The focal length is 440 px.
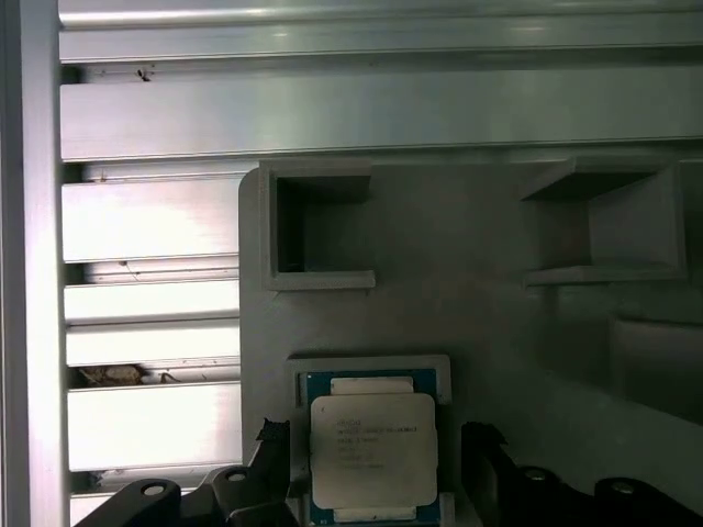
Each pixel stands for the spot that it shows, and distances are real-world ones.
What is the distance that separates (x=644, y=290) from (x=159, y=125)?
201mm

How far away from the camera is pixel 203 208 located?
0.555ft

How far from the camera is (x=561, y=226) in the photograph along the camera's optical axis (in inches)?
6.57

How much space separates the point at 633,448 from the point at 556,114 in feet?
0.44

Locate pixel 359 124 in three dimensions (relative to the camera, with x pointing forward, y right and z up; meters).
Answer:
(0.173, 0.004, 0.058)

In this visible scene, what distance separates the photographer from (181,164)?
17.3cm

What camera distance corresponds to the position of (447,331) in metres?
0.16

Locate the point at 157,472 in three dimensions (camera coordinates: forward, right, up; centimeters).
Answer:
(16.8, -7.5, -7.9)

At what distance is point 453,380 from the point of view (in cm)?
16.4

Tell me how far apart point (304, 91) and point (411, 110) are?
0.04 meters

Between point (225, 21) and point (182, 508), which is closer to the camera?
point (182, 508)

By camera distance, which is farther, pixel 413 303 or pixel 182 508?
pixel 413 303

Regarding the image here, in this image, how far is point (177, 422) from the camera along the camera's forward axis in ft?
0.55

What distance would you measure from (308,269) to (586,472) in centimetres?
13.2

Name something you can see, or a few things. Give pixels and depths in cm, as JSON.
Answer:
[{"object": "grey plastic tray", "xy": [460, 306], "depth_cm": 16.5}, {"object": "cpu", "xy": [372, 448], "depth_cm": 14.7}]

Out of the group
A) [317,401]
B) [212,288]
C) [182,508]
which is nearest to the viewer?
[182,508]

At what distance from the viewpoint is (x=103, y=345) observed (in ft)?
0.55

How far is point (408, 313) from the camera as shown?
0.16 metres
